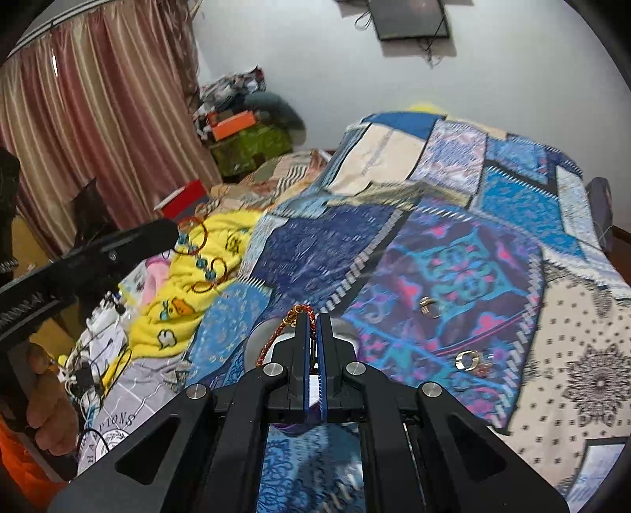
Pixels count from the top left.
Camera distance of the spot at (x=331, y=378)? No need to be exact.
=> 8 cm.
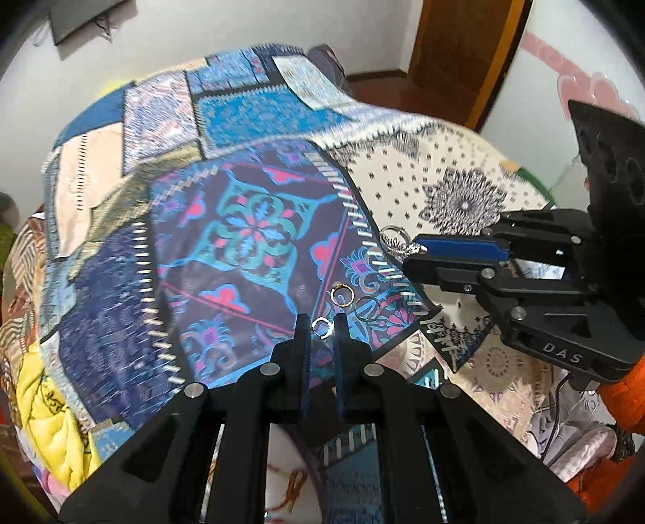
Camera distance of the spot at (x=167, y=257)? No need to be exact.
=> 18 cm.
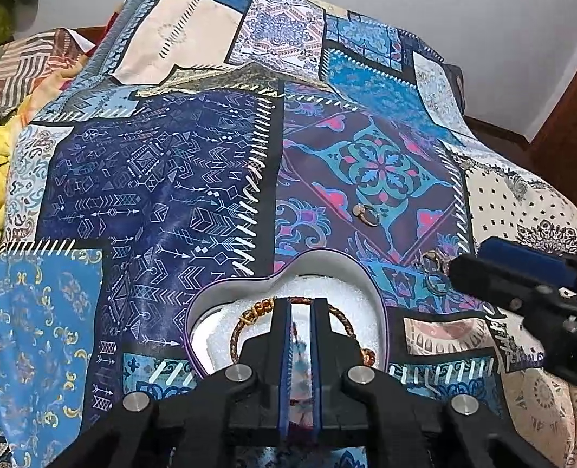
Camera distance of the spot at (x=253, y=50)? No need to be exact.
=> 53 cm.
